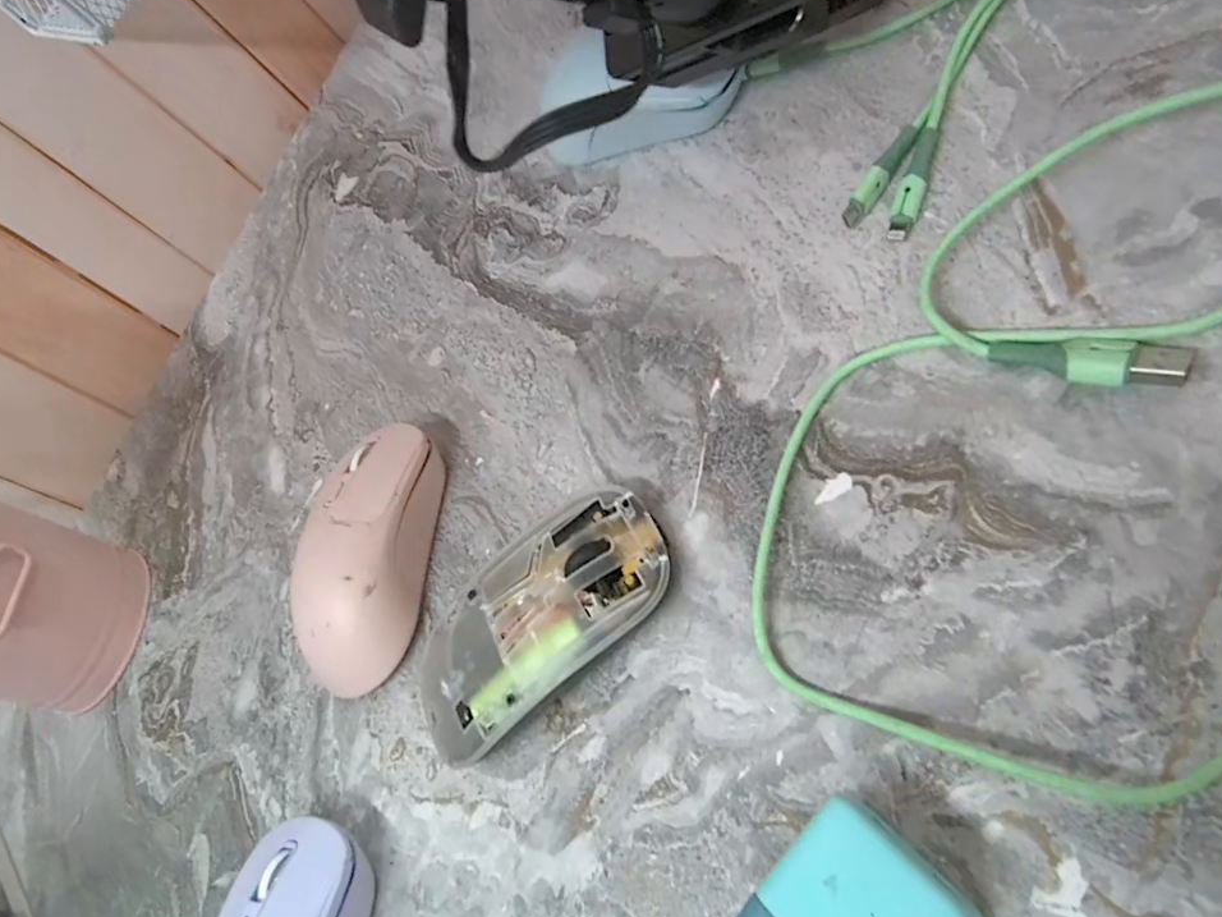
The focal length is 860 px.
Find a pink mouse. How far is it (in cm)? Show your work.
Location: (372, 526)
Endpoints: (298, 545), (424, 571)
Apparent span = sqrt((424 - 298)^2 + (571 - 545)^2) = 129 px
True span: about 5.2 cm
Distance from the camera = focal length * true span / apparent span = 860 * 5.2 / 129 = 34.7 cm
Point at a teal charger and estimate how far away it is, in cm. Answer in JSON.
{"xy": [849, 898], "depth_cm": 20.2}
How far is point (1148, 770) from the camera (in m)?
0.201
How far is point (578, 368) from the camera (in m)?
0.355
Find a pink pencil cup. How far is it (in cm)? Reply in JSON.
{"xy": [14, 605], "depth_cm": 42.4}
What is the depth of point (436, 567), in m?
0.359
